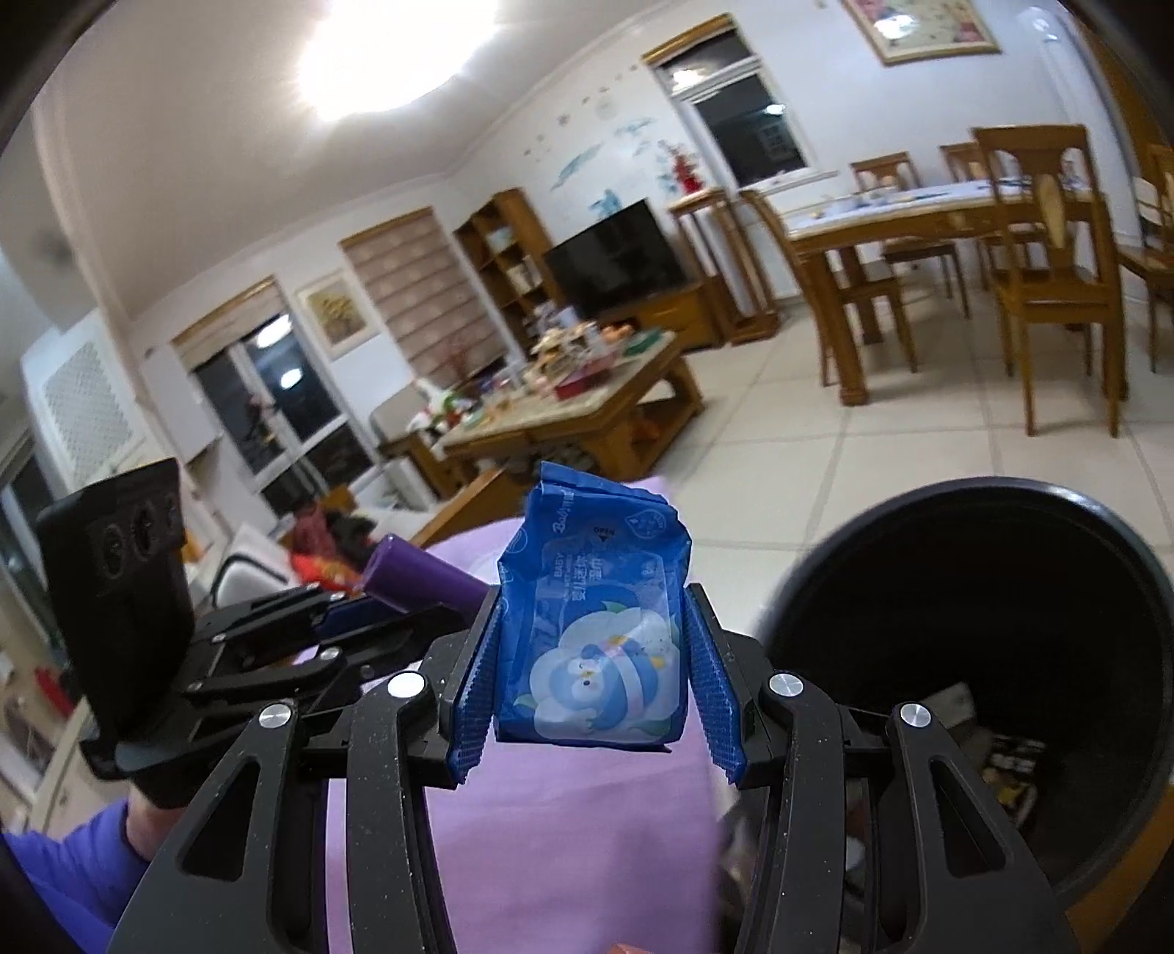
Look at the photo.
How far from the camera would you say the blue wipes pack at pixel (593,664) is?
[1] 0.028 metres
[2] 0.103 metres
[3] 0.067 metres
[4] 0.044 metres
[2]
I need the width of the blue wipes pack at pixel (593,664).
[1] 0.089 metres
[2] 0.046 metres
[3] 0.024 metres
[2]
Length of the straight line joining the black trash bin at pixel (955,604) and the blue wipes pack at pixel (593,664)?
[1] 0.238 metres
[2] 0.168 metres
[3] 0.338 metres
[3]
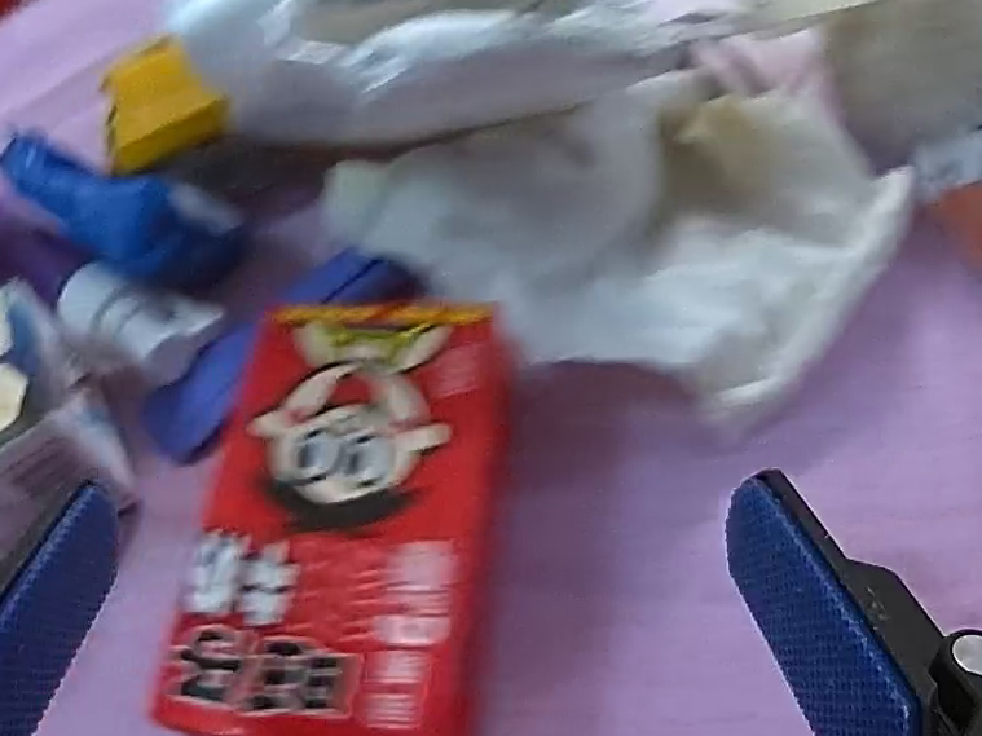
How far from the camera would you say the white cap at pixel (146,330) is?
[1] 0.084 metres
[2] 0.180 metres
[2]
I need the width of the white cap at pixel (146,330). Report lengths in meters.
0.020 metres
